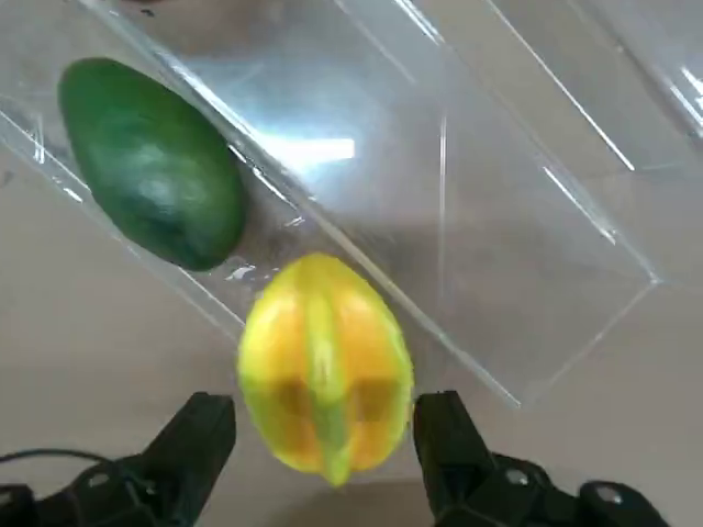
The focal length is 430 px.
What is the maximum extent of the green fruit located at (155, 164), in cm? About 9.5 centimetres.
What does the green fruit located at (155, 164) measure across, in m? I'd say 0.054 metres.
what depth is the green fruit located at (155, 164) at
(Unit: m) Estimated at 0.156 metres.
